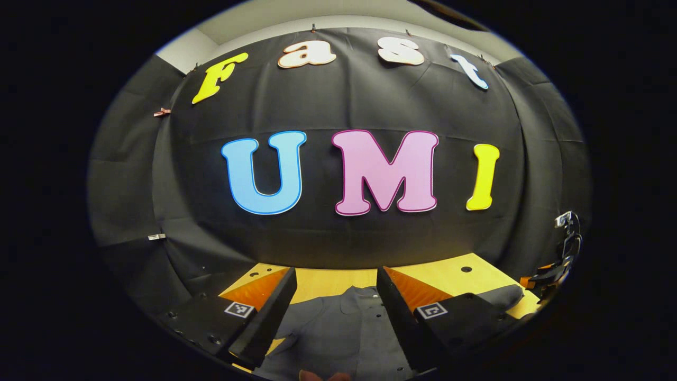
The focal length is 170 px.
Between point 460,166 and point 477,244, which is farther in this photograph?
point 477,244

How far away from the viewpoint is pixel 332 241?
2.019ft

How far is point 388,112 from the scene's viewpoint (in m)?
0.48

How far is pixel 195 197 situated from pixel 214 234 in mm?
216

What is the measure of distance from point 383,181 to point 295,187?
289mm

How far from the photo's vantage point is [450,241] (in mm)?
570

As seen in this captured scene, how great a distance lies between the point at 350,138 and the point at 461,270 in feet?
2.47

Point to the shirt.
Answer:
(343,327)

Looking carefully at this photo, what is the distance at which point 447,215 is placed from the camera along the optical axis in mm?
536

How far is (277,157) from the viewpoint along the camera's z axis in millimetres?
537

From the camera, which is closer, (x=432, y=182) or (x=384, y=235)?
(x=432, y=182)

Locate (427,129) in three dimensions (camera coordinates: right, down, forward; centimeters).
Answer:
(30.4, -24.8, 47.4)

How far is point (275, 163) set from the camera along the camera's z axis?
1.775ft

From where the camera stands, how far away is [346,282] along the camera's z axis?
23.07 inches

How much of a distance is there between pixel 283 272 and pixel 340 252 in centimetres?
53.3

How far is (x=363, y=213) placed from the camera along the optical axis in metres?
0.56

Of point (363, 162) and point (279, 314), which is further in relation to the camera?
point (363, 162)

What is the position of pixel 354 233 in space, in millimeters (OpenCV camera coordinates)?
(60, 158, 591)
